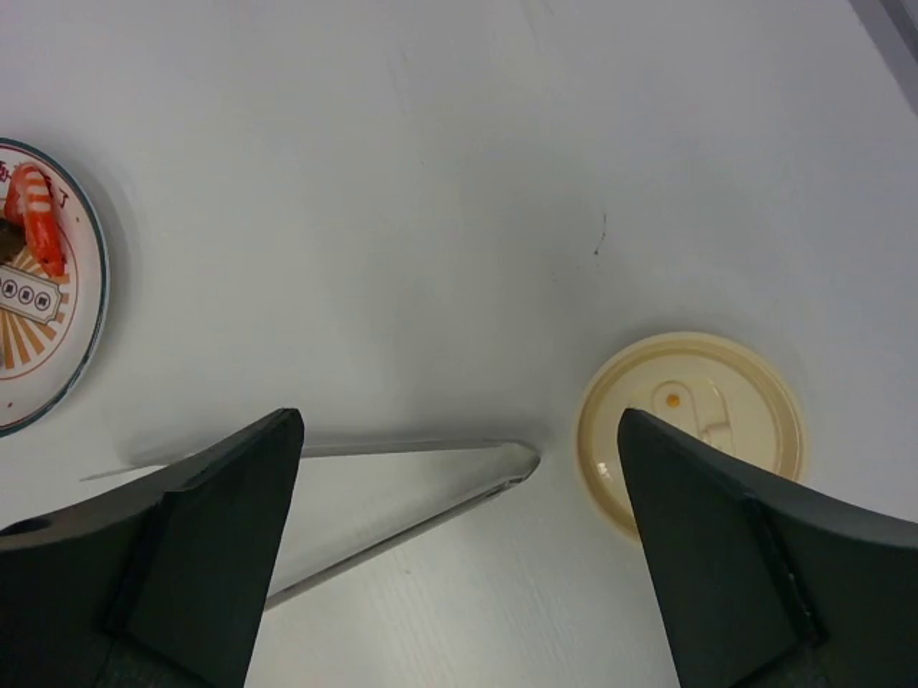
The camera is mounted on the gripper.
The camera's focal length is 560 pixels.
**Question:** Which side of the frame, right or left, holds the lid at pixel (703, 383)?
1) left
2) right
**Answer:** 2

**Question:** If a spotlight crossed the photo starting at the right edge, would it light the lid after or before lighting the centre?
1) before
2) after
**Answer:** 1

